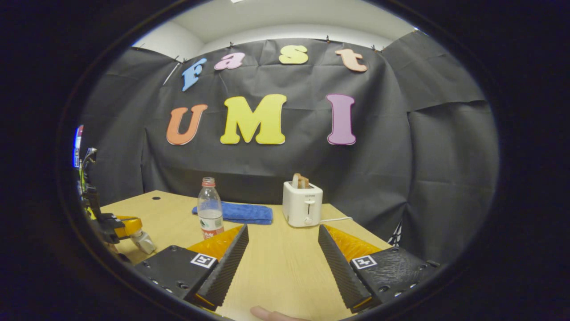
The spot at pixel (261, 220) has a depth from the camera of 20 in.
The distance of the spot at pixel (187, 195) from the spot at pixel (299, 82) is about 42 in.
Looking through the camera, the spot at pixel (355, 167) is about 27 in away.
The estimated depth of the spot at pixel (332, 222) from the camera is 21 in.
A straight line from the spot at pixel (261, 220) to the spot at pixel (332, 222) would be 12 in long.
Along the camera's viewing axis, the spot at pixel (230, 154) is 29 in out.
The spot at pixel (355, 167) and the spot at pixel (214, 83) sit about 43 in from each other.
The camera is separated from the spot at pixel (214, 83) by 30 in.
